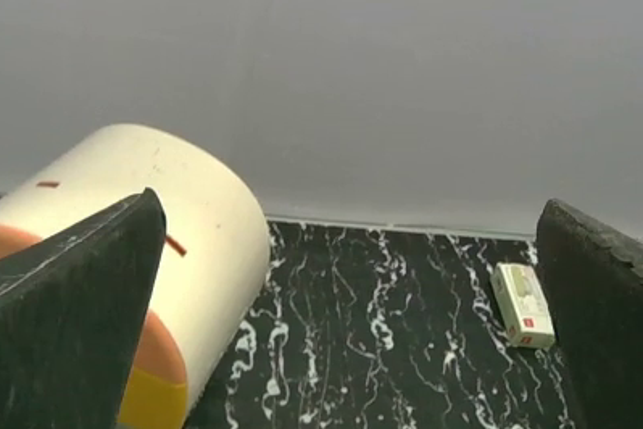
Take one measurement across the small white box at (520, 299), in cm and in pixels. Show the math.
Physical size ≈ 11.8 cm
Opposite edges: (510, 262), (535, 348)
Size in the image = sqrt((535 - 510)^2 + (348 - 262)^2) = 90 px
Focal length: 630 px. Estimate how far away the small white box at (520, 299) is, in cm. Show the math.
Distance = focal length * physical size / size in the image = 630 * 11.8 / 90 = 82.6 cm
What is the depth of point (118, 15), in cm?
69.9
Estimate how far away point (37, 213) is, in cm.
46.0
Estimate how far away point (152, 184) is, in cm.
51.7
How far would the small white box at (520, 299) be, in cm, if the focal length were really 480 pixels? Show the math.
Distance = focal length * physical size / size in the image = 480 * 11.8 / 90 = 62.9 cm
